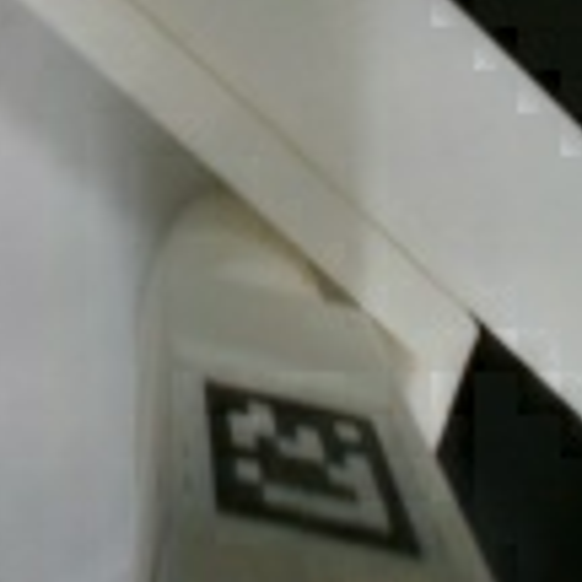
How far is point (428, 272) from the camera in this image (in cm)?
12.8

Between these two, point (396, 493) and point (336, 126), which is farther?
point (336, 126)

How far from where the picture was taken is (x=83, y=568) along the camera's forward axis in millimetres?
154

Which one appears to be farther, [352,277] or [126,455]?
[126,455]

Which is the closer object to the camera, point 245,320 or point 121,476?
point 245,320

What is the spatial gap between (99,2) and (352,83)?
0.119 ft

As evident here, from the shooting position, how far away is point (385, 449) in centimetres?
9.6

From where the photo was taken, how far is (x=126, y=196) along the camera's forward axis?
0.475ft

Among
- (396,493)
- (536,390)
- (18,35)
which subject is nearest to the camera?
(396,493)

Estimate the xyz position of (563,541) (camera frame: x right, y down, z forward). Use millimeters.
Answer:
(52, 27, 171)

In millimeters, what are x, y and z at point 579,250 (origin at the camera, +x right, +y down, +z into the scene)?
(43, -3, 131)

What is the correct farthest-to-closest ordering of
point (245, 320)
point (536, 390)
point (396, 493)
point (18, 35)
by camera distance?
point (536, 390), point (18, 35), point (245, 320), point (396, 493)

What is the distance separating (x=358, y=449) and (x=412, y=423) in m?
0.011

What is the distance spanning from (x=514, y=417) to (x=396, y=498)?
0.082 meters

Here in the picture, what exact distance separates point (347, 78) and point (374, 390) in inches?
1.08

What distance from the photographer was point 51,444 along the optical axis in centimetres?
15.0

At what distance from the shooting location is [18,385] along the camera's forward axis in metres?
0.147

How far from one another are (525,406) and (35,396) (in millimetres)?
91

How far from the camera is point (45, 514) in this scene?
15.2 centimetres

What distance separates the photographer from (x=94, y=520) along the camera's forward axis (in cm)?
15.3

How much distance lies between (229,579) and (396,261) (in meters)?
0.061

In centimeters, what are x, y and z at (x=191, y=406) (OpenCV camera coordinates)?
(-1.1, 0.7, 9.3)

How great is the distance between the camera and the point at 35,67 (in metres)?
0.139
